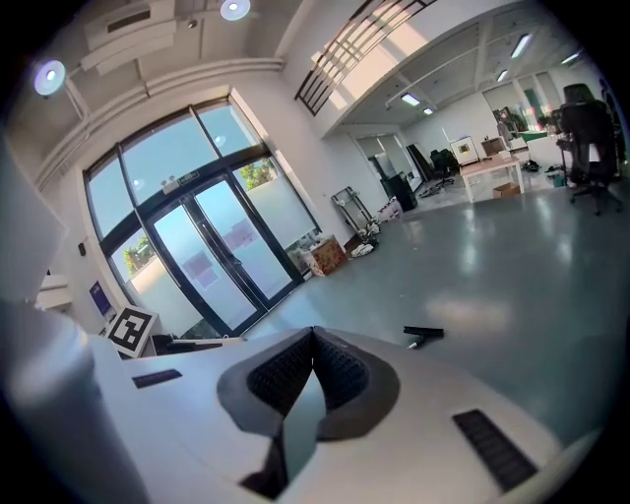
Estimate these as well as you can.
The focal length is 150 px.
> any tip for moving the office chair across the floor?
roll it gently on its wheels
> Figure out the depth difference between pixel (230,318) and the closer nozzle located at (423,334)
Roughly 4.3 ft farther from the camera.
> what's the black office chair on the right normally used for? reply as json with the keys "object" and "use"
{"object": "black office chair", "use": "sitting on, usually at a desk"}
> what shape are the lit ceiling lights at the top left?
round
